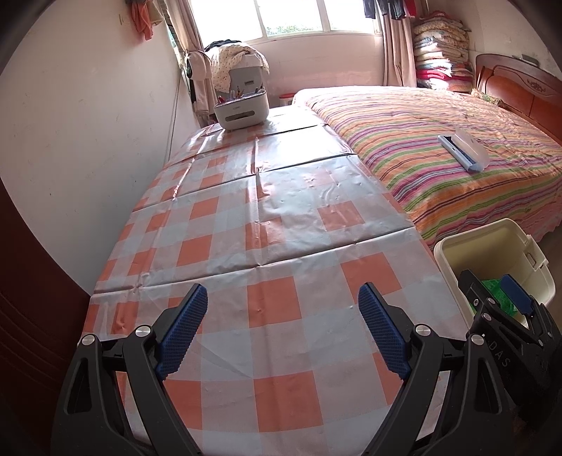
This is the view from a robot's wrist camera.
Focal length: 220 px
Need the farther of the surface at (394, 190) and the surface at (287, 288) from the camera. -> the surface at (394, 190)
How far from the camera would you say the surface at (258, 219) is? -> roughly 33.6 cm
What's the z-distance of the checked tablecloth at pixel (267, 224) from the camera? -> roughly 32.5 cm
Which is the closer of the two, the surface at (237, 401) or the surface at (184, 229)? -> the surface at (237, 401)
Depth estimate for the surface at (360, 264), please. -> roughly 24.0 cm
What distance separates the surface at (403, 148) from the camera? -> roughly 41.9 cm
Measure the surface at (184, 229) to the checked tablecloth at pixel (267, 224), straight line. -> roughly 15.5 cm
